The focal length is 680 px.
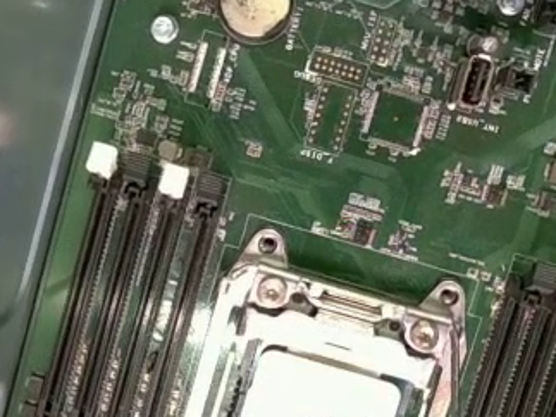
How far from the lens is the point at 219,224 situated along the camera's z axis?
20.3cm

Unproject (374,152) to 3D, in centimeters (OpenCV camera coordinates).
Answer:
(2.8, -1.7, 20.0)

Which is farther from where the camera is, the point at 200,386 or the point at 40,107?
the point at 200,386

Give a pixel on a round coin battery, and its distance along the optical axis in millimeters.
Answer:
(255, 2), 190 millimeters

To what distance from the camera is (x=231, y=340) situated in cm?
20.5

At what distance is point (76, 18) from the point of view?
18.2 centimetres

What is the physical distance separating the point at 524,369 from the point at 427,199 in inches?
2.26

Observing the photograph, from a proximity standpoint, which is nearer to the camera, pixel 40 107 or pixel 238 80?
pixel 40 107

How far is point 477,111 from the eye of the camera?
7.75 inches

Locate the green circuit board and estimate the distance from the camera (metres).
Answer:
[432, 197], 0.200 metres

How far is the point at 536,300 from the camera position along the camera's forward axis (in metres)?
0.188

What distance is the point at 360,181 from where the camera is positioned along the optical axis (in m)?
0.201

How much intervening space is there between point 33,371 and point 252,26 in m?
0.123

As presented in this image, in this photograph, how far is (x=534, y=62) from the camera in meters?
0.195

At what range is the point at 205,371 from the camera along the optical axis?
0.207 m

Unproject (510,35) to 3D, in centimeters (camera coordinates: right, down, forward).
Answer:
(6.8, -5.0, 19.5)

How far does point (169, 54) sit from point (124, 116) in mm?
23

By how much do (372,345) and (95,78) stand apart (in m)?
0.114
